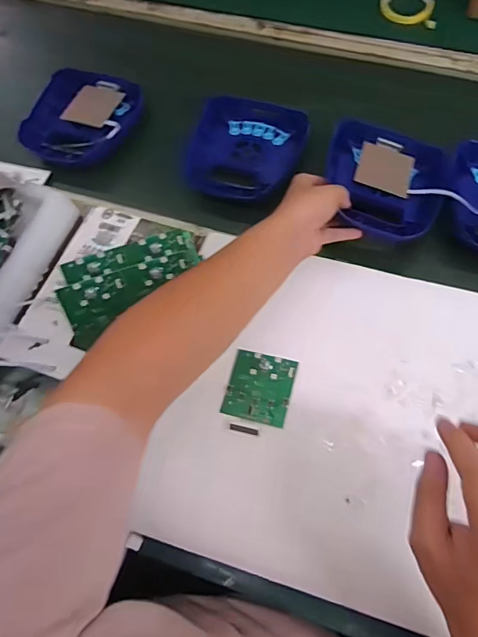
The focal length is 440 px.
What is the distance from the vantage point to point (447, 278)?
566 millimetres

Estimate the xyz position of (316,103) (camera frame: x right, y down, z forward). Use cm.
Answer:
(14.7, -40.5, 78.8)

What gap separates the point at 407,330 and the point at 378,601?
0.914ft

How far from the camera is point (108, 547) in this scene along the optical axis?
12.17 inches

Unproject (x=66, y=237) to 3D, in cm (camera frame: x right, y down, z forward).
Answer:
(-23.5, -11.4, 62.3)

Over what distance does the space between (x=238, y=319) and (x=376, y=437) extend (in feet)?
0.671

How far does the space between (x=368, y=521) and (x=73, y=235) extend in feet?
1.705

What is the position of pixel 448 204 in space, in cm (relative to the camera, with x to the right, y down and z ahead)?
(27.8, -15.2, 54.7)

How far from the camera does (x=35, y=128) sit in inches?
27.13

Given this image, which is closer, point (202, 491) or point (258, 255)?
point (258, 255)

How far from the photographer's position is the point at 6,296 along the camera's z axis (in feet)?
1.859

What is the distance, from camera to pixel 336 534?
443 mm

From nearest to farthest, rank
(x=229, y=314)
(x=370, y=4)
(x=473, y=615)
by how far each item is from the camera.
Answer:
(x=473, y=615)
(x=229, y=314)
(x=370, y=4)

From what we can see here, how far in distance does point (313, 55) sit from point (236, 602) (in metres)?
0.829

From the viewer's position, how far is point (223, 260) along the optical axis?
410 millimetres

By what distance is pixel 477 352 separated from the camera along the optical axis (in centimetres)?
49.3

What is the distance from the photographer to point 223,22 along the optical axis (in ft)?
2.507

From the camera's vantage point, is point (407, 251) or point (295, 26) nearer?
point (407, 251)

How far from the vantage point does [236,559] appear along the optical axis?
1.476 feet

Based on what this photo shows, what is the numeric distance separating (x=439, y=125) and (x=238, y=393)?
598 mm

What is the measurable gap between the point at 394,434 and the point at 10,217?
1.783 ft

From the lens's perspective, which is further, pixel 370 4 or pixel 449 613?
pixel 370 4

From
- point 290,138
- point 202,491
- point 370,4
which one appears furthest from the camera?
point 370,4
